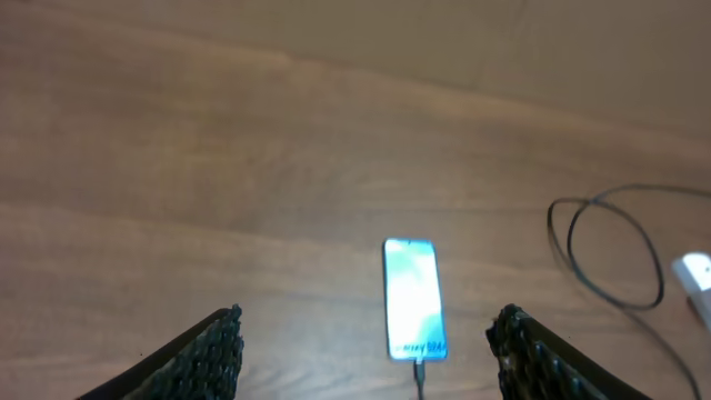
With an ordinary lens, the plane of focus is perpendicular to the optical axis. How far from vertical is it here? Roughly 58 deg.
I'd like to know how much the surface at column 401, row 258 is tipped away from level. Roughly 2 deg.
